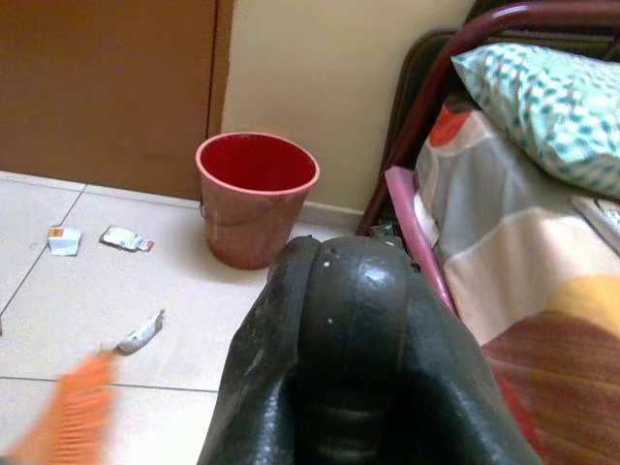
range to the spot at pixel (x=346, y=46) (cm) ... 93
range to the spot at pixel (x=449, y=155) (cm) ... 80
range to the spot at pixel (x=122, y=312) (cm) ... 90
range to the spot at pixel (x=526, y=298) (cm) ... 54
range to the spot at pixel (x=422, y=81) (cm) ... 93
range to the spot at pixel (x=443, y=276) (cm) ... 71
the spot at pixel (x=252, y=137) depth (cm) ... 105
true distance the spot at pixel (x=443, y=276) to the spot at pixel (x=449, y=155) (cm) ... 25
